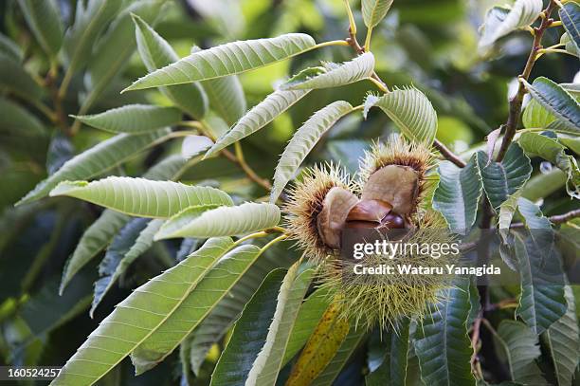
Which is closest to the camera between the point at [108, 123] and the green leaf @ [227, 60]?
the green leaf @ [227, 60]
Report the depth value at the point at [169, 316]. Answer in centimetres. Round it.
57 cm
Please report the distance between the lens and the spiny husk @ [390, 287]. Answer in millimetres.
551 mm
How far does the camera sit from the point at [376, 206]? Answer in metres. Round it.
0.56 m
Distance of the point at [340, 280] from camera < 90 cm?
yes
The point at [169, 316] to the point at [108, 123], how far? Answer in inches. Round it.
7 in
